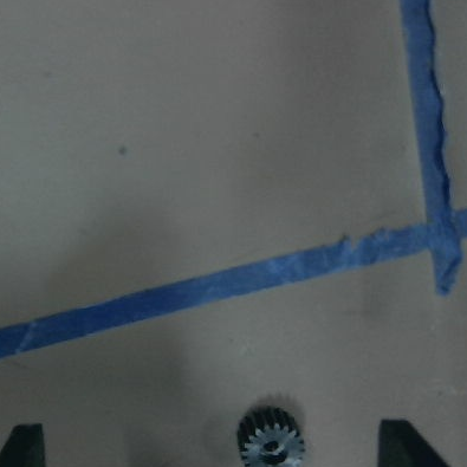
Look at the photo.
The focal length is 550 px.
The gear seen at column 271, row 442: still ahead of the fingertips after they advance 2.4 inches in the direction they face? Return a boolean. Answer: false
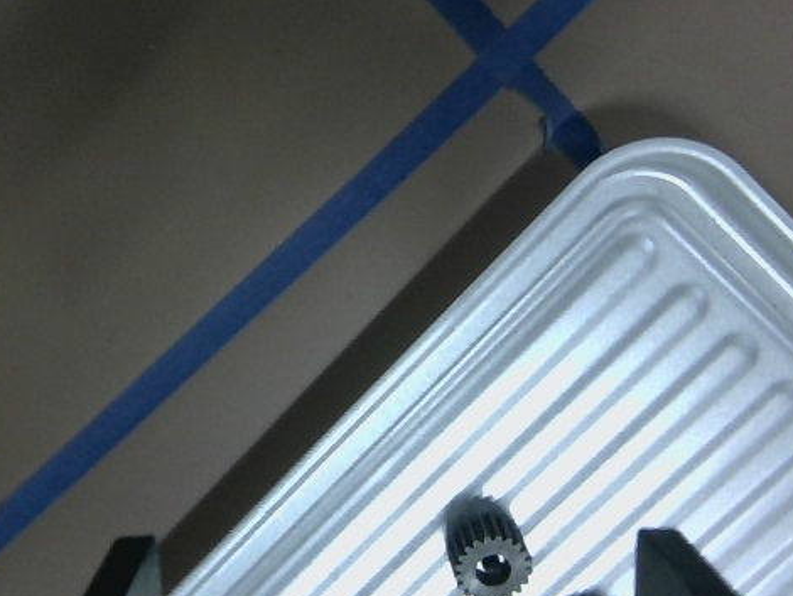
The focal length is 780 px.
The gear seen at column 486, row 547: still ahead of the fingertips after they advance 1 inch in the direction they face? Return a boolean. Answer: true
